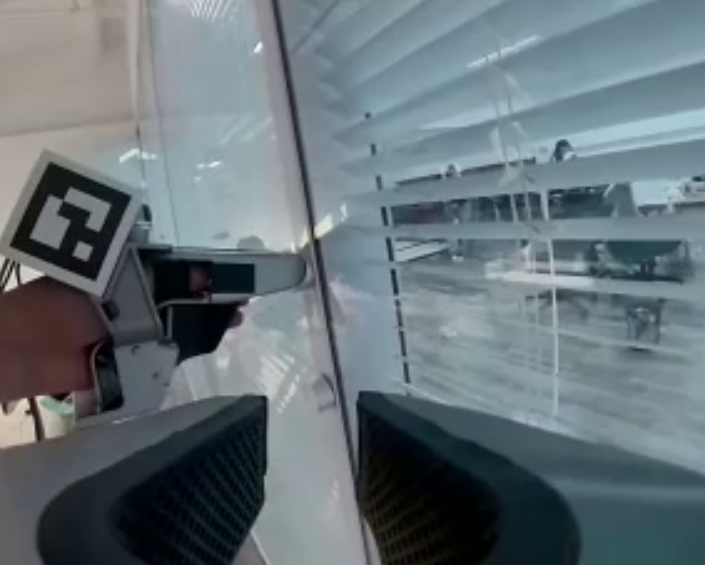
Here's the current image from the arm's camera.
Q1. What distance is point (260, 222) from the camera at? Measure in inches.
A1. 15.9 inches.

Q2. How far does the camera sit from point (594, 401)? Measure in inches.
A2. 5.8 inches.

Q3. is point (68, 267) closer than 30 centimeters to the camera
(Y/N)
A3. Y.

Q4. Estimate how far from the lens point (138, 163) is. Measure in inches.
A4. 147.5 inches.

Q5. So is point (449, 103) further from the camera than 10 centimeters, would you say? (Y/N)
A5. Y.

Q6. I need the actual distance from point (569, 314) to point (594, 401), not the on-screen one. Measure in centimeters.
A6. 3.8 centimeters.

